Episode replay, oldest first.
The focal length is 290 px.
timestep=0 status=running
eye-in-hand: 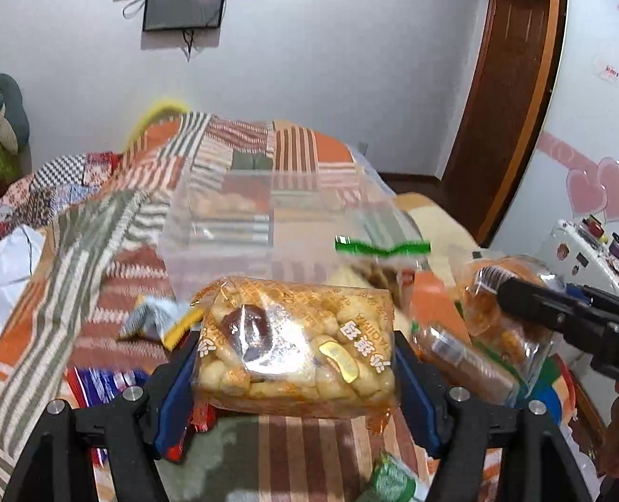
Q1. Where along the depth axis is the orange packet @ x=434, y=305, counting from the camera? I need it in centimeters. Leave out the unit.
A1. 31.4

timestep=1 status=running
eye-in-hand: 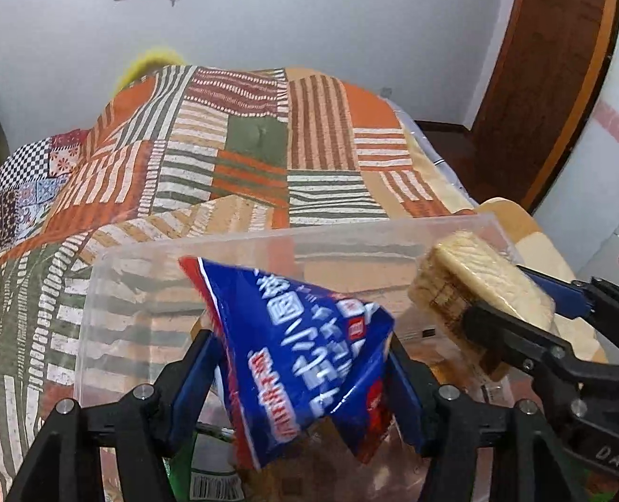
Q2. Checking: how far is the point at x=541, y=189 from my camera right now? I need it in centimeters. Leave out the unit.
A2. 94.6

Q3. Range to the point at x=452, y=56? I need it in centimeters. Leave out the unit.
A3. 141.6

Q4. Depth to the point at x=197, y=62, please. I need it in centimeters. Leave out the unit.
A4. 105.2

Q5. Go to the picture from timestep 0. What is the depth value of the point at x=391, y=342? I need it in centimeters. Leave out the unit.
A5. 9.9

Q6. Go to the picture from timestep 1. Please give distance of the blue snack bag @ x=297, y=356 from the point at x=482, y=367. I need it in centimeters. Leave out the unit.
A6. 9.6

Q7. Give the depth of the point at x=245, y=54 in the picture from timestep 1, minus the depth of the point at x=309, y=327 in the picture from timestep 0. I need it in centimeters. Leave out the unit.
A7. 101.6

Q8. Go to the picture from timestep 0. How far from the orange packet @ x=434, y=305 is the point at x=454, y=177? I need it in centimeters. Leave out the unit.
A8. 221.9

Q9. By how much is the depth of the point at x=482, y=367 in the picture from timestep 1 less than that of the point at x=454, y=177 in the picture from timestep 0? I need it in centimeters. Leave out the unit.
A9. 202.9

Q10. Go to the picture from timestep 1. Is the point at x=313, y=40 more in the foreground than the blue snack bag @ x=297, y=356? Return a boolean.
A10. False

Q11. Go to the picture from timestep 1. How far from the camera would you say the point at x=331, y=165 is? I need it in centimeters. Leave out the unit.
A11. 47.5

